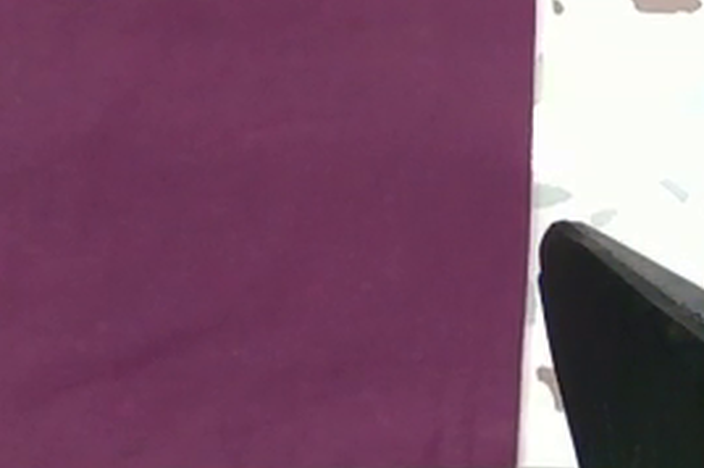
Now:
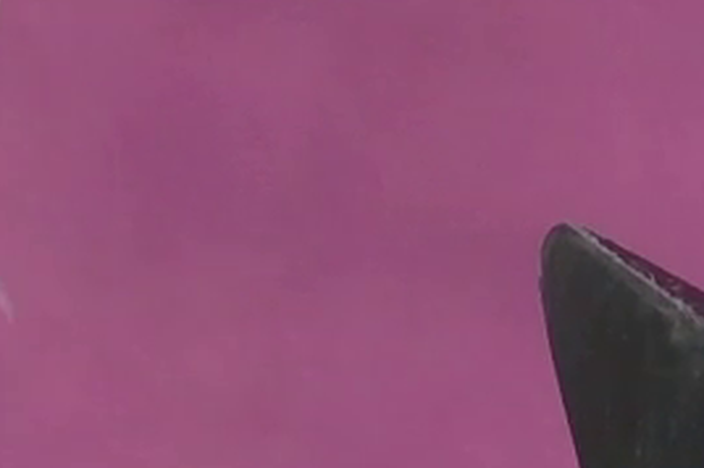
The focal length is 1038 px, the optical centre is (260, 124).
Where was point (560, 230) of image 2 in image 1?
on the gripper
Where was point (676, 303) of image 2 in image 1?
on the gripper
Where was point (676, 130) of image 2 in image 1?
out of view
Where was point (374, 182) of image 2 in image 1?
out of view
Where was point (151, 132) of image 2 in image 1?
out of view
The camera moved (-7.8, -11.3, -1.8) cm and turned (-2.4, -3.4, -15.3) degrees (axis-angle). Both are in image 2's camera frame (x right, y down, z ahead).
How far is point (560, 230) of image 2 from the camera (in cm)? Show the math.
In image 1: it moves with the camera, so can't triangulate
Depth ≈ 14.4 cm
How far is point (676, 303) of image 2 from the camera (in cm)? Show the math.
In image 1: it moves with the camera, so can't triangulate
Depth ≈ 10.7 cm
